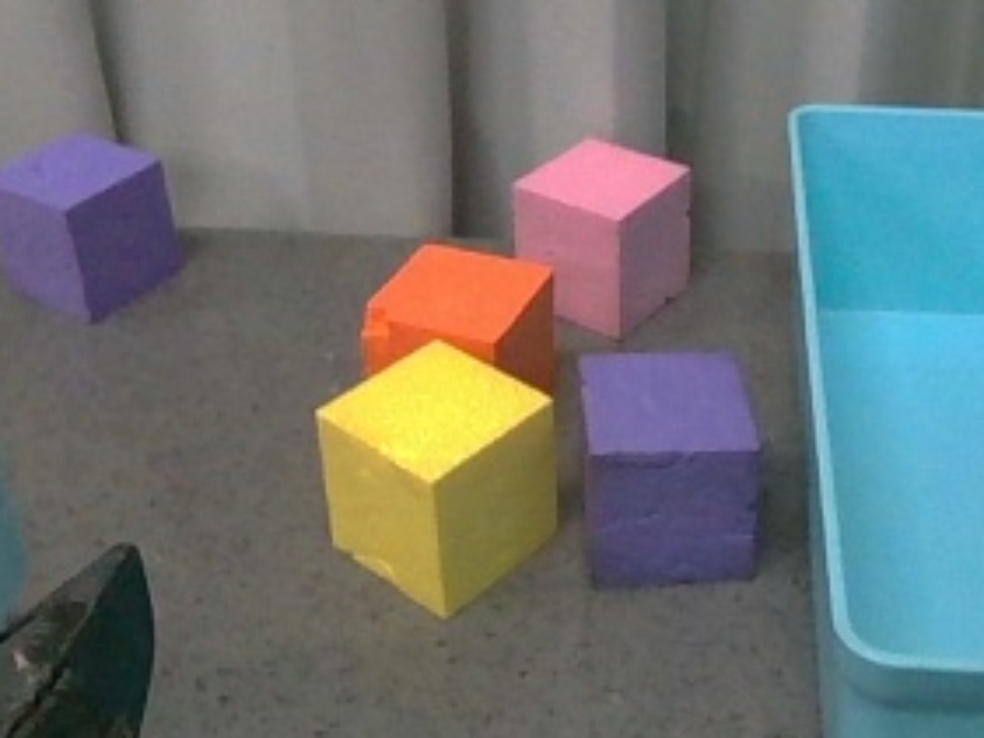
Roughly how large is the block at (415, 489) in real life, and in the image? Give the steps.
True size ≈ 9.2 cm
Edge pixels: (342, 547), (541, 392)
Size in pixels = sqrt((541 - 342)^2 + (547 - 392)^2) = 252 px
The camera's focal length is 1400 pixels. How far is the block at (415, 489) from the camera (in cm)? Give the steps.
Depth = focal length * true size / size in pixels = 1400 * 9.2 / 252 = 51.1 cm
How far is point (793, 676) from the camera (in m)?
0.46
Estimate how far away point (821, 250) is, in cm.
64.5
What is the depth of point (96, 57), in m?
0.70
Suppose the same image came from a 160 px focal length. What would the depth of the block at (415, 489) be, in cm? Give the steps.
Depth = focal length * true size / size in pixels = 160 * 9.2 / 252 = 5.8 cm
